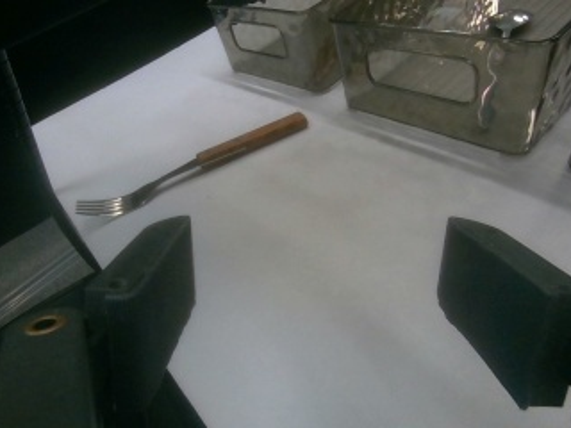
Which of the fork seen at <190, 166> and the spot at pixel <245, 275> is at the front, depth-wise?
spot at pixel <245, 275>
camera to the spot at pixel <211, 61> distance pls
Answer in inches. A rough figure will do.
19
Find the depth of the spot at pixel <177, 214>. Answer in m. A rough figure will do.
0.30
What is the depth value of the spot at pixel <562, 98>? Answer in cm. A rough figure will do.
25
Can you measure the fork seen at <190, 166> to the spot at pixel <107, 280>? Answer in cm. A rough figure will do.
27
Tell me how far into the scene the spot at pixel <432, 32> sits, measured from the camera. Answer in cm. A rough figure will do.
23
